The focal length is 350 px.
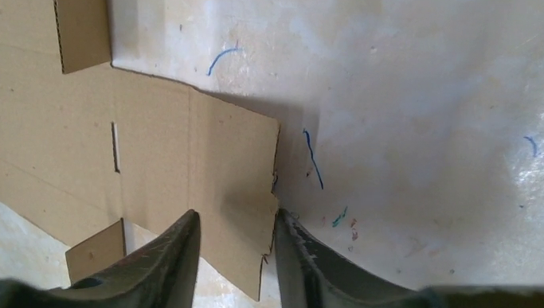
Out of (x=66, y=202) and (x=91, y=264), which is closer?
(x=91, y=264)

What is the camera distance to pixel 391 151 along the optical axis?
0.121 m

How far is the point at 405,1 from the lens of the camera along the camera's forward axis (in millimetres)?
106

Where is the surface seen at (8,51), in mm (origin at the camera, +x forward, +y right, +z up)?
(209, -169, 66)

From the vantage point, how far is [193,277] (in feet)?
0.382

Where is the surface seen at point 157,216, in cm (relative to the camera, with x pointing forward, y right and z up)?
(19.0, -6.5, -3.5)

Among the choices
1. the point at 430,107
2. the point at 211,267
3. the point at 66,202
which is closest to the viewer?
the point at 430,107

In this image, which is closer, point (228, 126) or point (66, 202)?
point (228, 126)

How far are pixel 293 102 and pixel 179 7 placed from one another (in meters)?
0.063

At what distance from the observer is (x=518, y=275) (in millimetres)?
115

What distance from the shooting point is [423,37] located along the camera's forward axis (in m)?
0.107

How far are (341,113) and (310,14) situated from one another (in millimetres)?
35

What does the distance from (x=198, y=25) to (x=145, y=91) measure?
0.045 metres

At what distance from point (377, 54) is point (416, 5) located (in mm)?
17

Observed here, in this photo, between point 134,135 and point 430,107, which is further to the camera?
point 134,135

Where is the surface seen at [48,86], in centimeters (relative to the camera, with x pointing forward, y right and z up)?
(20.0, -13.5, 4.1)

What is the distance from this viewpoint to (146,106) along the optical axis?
16.7 centimetres

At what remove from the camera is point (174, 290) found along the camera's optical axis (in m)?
0.082

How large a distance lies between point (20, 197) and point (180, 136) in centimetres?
19.7

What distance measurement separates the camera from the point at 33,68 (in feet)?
0.660

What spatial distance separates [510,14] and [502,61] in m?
0.012

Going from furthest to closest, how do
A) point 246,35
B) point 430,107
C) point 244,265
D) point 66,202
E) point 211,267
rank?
point 66,202 → point 211,267 → point 244,265 → point 246,35 → point 430,107

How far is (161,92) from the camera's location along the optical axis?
0.159 meters
